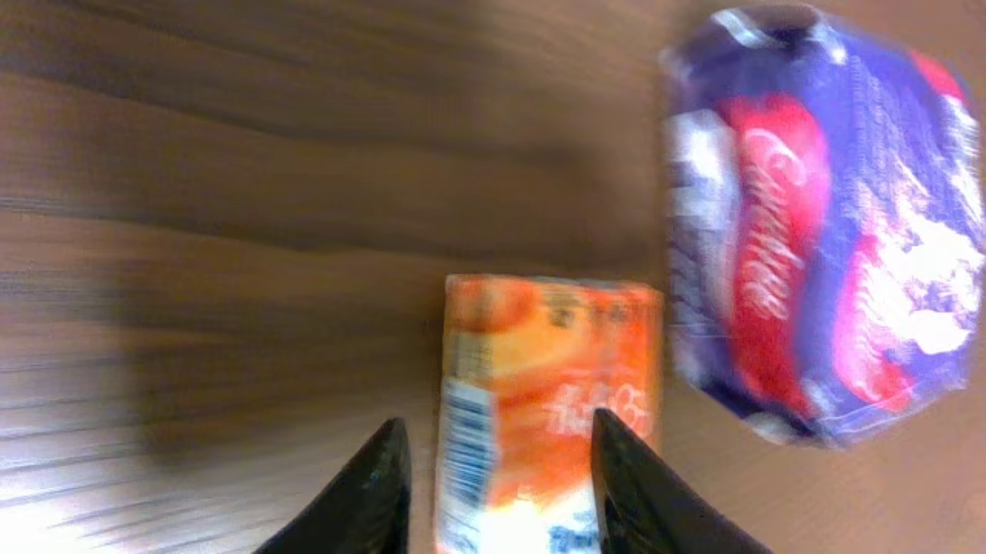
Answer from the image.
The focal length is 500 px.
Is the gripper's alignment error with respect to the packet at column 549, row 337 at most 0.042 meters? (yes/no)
Yes.
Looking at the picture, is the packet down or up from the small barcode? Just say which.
Up.
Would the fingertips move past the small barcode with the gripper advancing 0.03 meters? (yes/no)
Yes.
